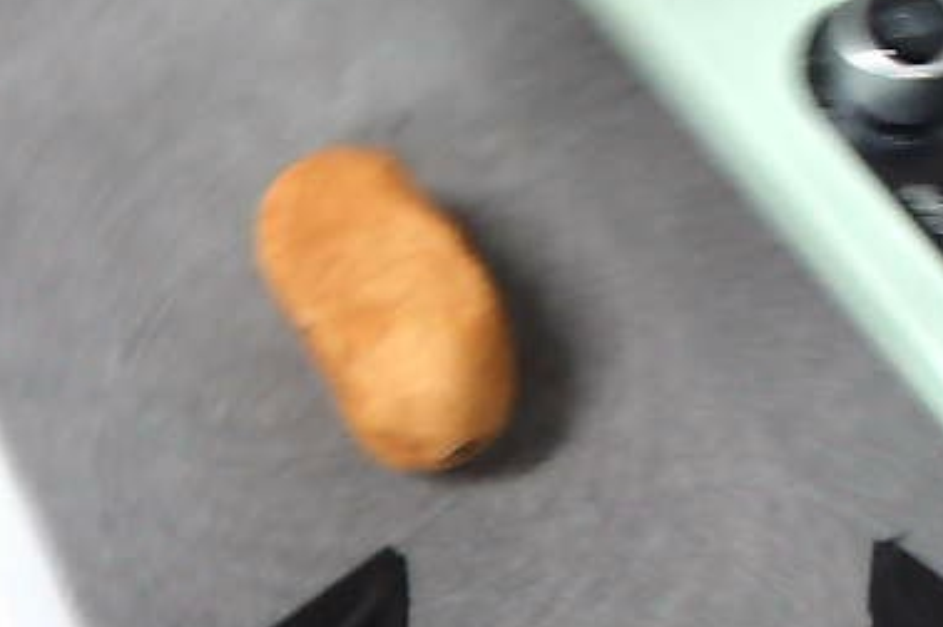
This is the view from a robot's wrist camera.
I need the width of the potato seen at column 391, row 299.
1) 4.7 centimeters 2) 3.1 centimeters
1
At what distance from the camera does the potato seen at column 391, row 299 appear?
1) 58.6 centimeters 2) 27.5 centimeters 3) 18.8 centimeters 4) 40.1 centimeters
2
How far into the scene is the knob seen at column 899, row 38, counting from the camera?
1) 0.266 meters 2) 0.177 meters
1
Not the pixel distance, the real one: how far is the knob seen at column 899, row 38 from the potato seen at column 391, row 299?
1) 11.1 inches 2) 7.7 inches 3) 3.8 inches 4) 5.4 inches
4
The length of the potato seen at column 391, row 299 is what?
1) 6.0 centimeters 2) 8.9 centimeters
2
